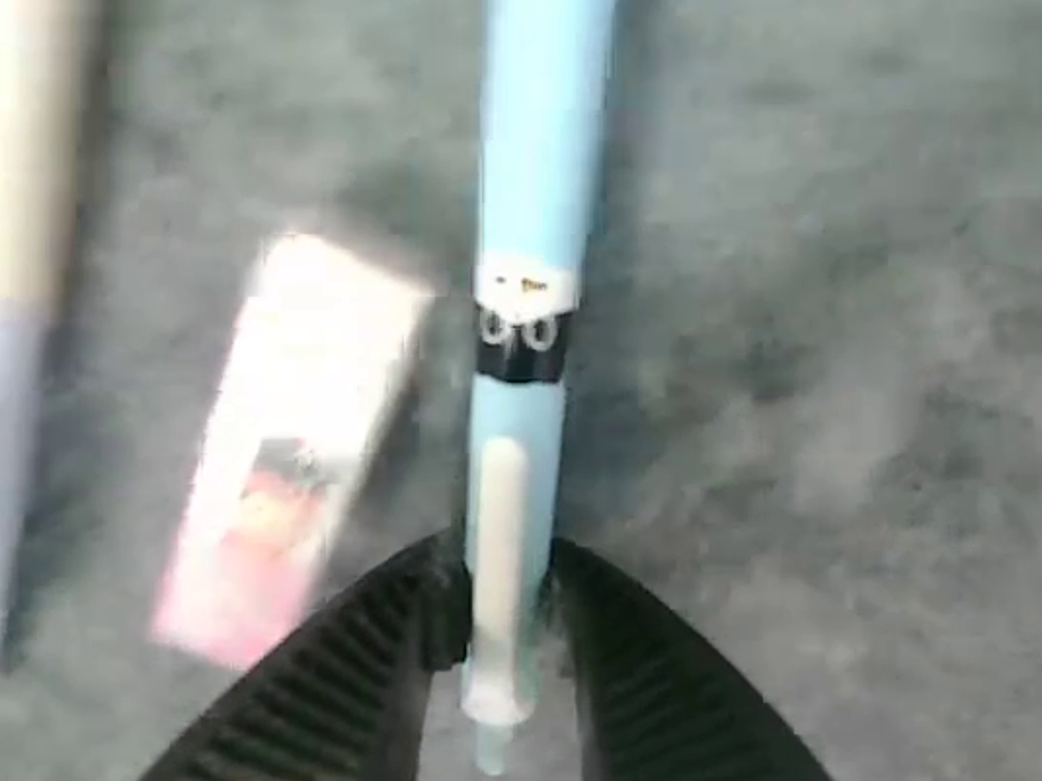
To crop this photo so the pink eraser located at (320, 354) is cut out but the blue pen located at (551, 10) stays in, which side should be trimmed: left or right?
left
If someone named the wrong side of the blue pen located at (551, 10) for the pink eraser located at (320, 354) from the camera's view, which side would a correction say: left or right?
left
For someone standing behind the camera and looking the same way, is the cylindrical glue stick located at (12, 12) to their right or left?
left
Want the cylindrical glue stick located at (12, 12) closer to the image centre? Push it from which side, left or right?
left
